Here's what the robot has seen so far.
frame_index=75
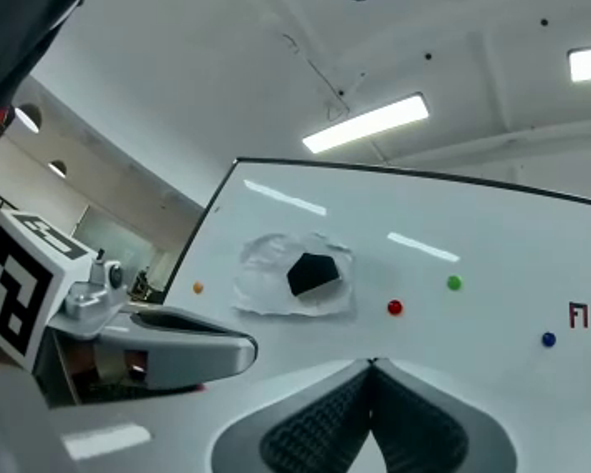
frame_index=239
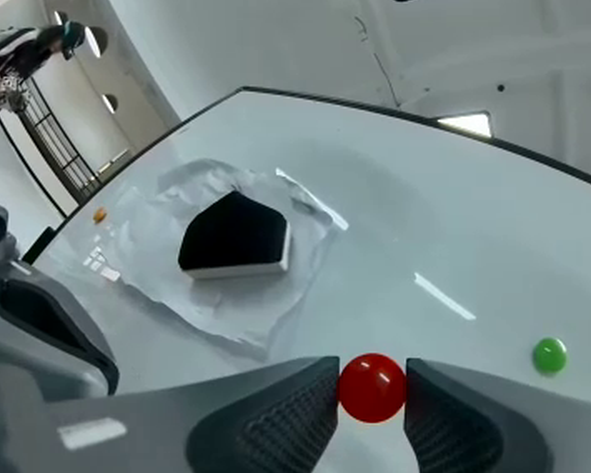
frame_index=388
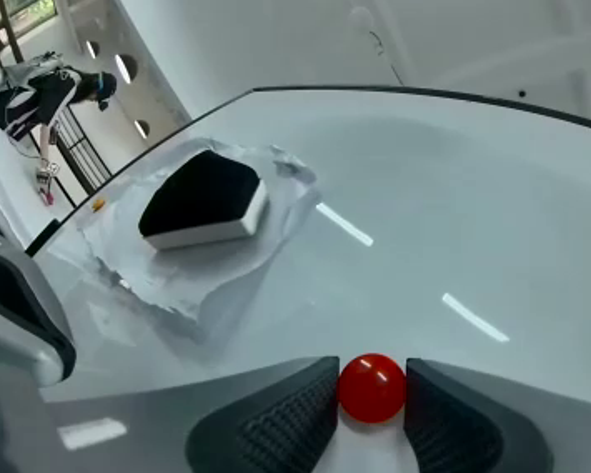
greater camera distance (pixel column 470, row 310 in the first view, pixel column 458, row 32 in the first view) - Pixel column 458, row 32 in the first view.
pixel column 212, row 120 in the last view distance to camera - 544 mm.
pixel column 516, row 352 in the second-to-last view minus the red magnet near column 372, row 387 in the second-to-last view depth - 43 mm.
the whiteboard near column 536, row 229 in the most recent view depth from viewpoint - 113 mm.
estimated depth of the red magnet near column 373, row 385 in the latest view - 97 mm.
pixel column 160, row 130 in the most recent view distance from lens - 3081 mm.
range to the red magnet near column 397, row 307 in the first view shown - 479 mm.
